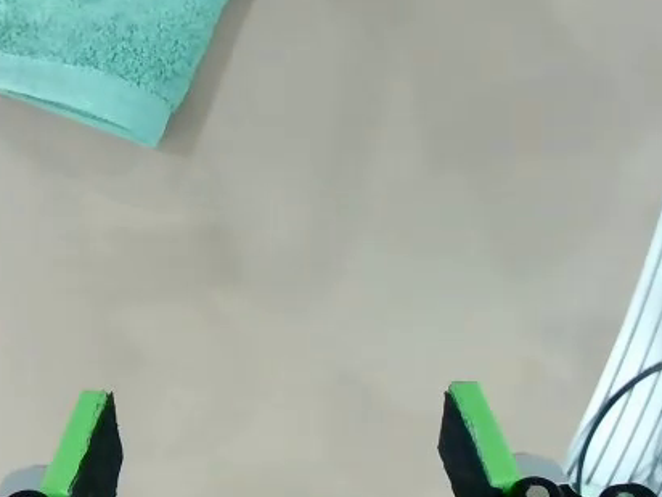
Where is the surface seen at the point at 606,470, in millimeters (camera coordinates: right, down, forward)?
(274, 216, 503)

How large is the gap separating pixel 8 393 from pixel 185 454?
0.094 metres

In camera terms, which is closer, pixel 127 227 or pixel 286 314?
pixel 127 227

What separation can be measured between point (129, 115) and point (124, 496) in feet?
0.624

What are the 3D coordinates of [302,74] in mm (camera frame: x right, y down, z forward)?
(-13, -83, 272)

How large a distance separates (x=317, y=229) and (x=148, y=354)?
0.331 ft

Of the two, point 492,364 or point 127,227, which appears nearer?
point 127,227

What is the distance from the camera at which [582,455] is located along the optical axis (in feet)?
1.607

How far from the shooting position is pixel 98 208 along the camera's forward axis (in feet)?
0.837

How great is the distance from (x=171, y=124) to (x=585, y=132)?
228mm

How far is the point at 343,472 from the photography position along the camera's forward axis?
293 millimetres

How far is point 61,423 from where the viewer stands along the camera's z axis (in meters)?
0.258

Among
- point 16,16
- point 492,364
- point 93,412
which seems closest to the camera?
point 93,412

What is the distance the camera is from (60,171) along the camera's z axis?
24.9 centimetres

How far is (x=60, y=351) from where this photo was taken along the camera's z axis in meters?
0.256

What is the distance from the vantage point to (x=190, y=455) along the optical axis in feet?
0.898

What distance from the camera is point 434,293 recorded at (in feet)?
0.971

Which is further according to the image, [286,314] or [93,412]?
[286,314]

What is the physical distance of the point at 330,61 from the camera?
275 mm

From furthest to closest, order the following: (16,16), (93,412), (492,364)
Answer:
(492,364) → (16,16) → (93,412)

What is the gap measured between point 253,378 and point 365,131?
0.435 ft

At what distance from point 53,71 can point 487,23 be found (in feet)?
0.735

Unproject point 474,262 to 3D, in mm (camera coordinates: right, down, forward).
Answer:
(76, 8, 300)
